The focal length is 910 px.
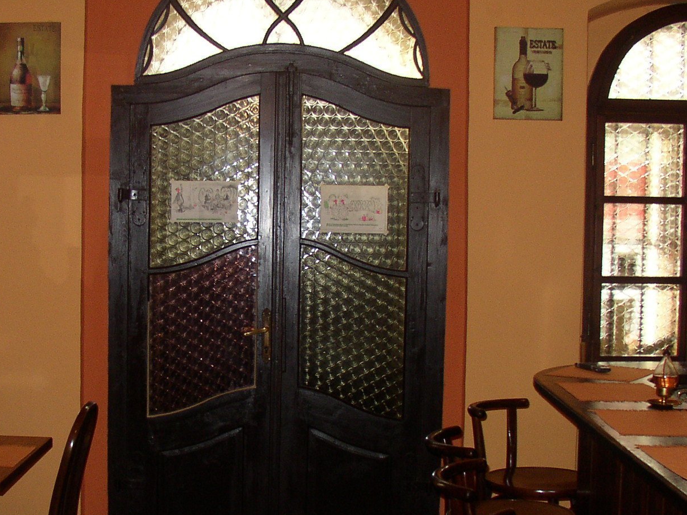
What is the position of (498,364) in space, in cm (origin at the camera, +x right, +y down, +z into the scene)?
(72, 50, 426)

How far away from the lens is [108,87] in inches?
164

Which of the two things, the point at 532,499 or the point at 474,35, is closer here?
the point at 532,499

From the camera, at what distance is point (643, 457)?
253 cm

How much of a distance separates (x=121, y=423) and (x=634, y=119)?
2.96 metres

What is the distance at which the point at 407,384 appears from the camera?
4222mm

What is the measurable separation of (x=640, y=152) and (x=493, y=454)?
174cm

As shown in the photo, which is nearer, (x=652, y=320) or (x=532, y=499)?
(x=532, y=499)

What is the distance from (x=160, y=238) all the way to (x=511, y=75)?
177cm

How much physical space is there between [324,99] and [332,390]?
1.34 meters

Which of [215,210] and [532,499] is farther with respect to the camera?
[215,210]

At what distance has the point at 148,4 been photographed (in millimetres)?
4188

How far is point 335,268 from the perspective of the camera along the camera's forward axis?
13.9ft

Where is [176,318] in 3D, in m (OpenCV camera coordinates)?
(-0.78, 0.29, 4.17)

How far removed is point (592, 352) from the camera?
471cm

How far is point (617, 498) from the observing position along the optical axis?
9.92 feet

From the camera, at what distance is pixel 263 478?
4.16m

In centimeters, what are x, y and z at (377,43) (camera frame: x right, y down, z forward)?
(15, -99, 429)

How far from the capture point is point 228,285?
4.18 metres

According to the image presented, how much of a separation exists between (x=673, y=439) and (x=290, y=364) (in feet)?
6.17

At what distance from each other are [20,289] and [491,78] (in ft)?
7.80
